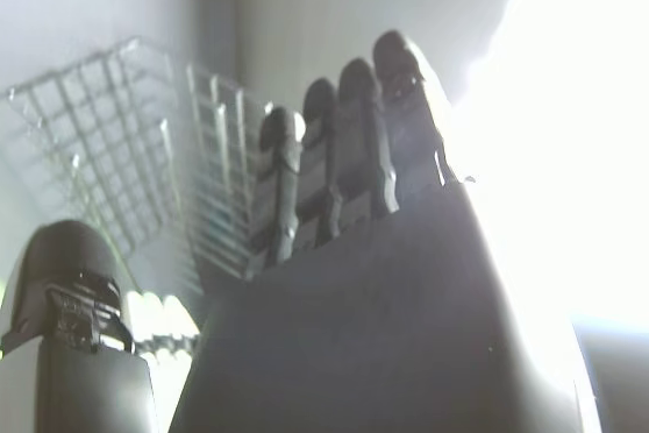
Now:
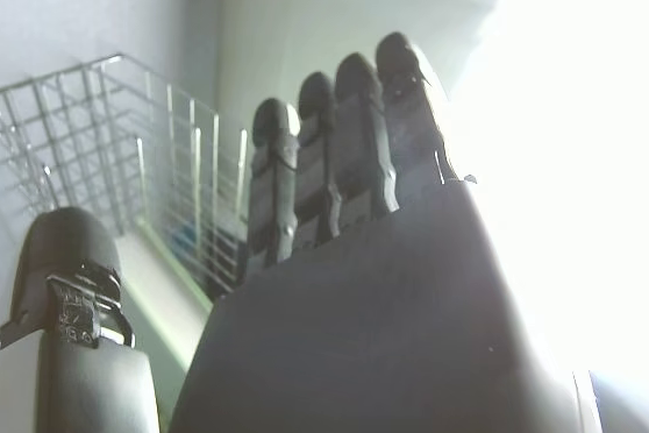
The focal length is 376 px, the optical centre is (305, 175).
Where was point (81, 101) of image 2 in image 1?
[105, 92]
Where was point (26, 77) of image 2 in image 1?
[48, 69]
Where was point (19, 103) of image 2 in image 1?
[44, 99]
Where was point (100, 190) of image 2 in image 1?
[134, 180]
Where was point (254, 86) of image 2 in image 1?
[275, 61]
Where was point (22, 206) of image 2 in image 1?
[60, 201]
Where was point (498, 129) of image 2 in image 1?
[542, 81]
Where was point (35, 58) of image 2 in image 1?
[54, 51]
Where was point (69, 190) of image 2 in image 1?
[104, 182]
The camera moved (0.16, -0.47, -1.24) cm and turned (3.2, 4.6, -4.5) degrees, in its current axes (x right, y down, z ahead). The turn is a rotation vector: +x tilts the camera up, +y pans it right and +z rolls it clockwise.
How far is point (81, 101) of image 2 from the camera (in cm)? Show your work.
In image 1: (105, 92)
Lens distortion: small
Corrected for the turn = (105, 92) rotated by (-3.2, -4.6, 4.5) degrees = (74, 93)
Disparity in y = 93 - 101 = -8 px, too small to triangulate
Depth ~ 32.8 cm
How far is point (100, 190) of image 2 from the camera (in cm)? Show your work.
In image 1: (134, 180)
Lens distortion: small
Corrected for the turn = (134, 180) rotated by (-3.2, -4.6, 4.5) degrees = (95, 186)
Disparity in x = 95 - 100 = -5 px, too small to triangulate
Depth ~ 39.0 cm
